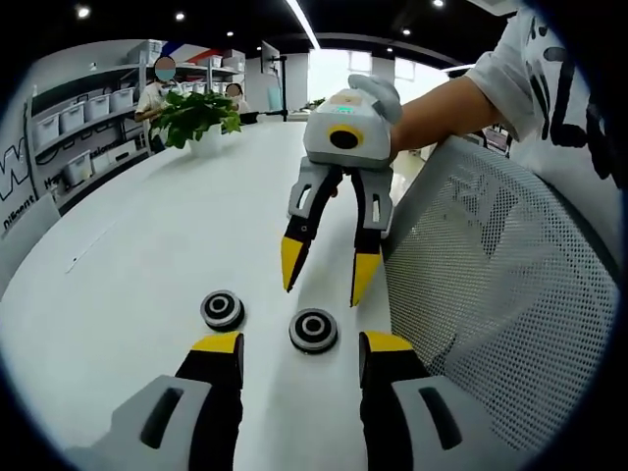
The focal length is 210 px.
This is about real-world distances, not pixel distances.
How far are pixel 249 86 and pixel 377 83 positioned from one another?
5.198 metres

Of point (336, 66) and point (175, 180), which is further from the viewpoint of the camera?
point (336, 66)

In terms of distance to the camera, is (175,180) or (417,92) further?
(417,92)

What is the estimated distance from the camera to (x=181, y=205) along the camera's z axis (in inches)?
15.24

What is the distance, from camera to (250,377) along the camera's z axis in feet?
0.482

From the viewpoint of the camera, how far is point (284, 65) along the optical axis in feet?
5.093

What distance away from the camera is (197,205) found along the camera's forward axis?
0.383 metres

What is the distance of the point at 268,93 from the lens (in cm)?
162.9

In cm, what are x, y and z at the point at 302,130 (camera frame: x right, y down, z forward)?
(-5.0, -66.9, 114.4)

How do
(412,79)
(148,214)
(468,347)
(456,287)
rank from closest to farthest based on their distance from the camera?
(468,347)
(456,287)
(148,214)
(412,79)

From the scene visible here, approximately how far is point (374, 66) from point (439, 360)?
5.953m

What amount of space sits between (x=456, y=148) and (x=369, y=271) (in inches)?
8.36

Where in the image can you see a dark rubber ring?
[294, 331]

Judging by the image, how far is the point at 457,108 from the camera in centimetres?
19.3

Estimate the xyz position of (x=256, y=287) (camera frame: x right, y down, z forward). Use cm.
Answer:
(-6.2, 5.4, 22.8)

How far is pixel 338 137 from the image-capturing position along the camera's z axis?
149 mm

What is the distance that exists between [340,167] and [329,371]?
0.633 feet

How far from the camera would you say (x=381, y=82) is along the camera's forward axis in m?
0.128
